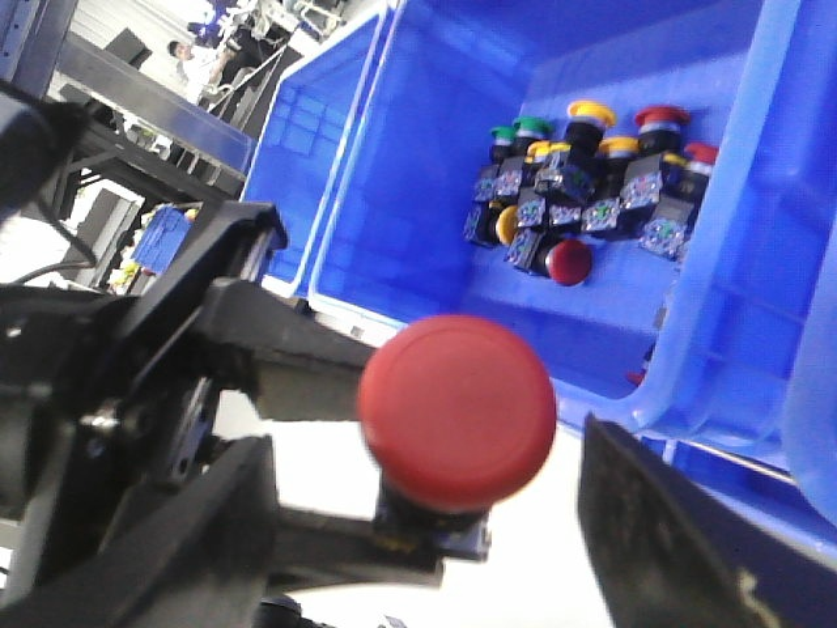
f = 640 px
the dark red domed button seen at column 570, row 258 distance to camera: 0.52 metres.
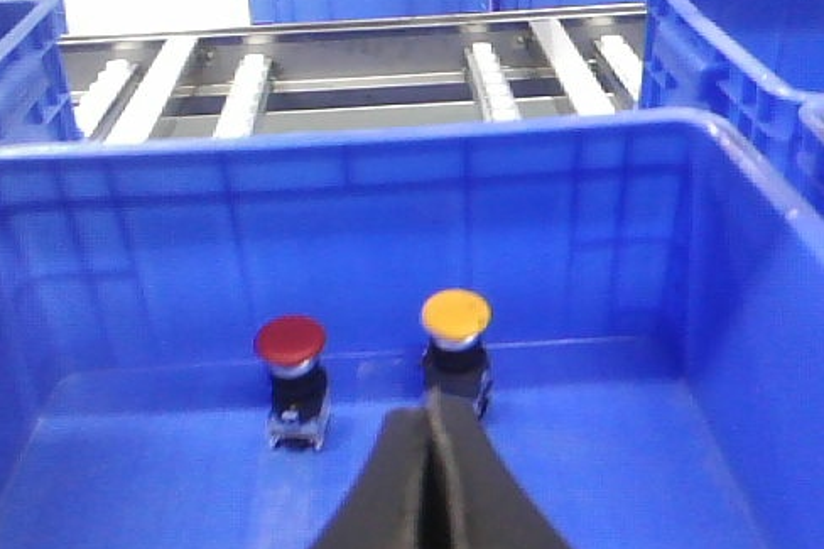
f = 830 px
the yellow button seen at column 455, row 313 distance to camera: 0.46 metres.
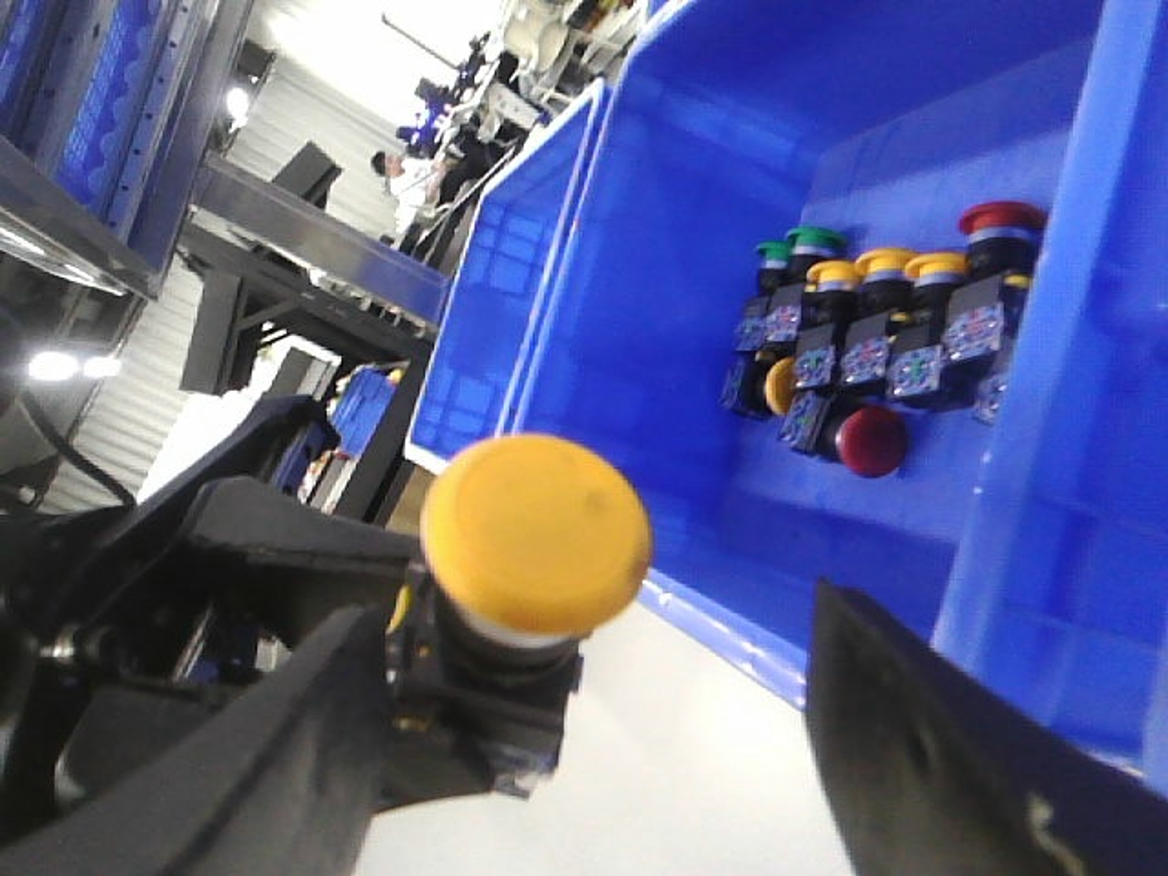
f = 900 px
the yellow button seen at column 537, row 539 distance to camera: 0.15 metres.
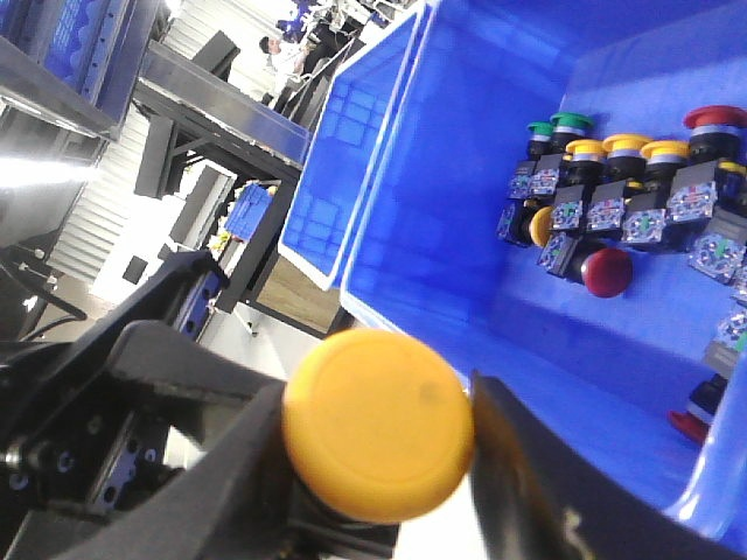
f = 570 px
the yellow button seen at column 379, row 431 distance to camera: 0.11 metres.
